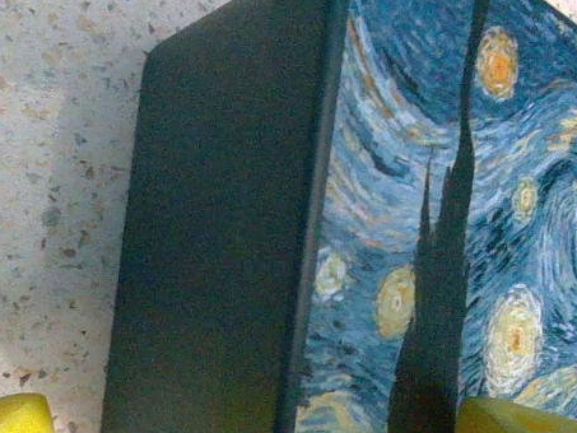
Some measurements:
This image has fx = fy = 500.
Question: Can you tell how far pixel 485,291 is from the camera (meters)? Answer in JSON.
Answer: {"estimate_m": 0.095}

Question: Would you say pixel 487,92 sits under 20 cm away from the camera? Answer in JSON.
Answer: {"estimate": true}

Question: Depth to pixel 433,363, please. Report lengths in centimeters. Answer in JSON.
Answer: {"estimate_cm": 8.6}

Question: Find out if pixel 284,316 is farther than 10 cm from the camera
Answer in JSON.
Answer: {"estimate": false}

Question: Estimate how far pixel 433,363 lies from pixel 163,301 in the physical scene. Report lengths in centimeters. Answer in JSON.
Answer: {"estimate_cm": 5.3}

